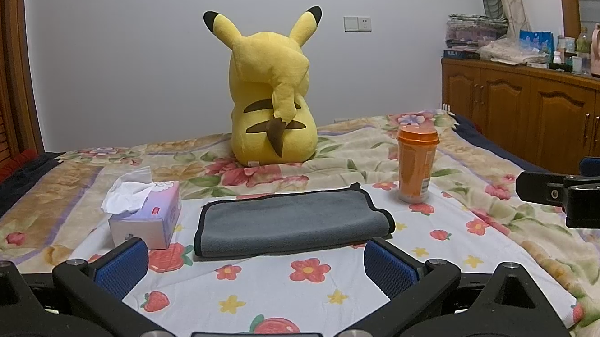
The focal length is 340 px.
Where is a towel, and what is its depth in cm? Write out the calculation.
Position in the image: (292, 225)
Edges: (195, 234), (387, 211)
Size in the image = sqrt((387 - 195)**2 + (234 - 211)**2) = 193 px
Actual size ~ 29.9 cm
Distance from the camera = focal length * actual size / size in the image = 340 * 29.9 / 193 = 52.7 cm
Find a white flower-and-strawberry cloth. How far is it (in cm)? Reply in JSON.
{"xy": [301, 298], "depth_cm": 37.5}
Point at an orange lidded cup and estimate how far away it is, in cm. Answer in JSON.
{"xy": [417, 164], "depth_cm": 55.6}
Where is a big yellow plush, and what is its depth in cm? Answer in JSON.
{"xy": [274, 103], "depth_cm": 82.3}
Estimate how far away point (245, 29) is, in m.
1.739
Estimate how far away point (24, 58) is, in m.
1.550
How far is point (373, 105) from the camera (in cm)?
193.8
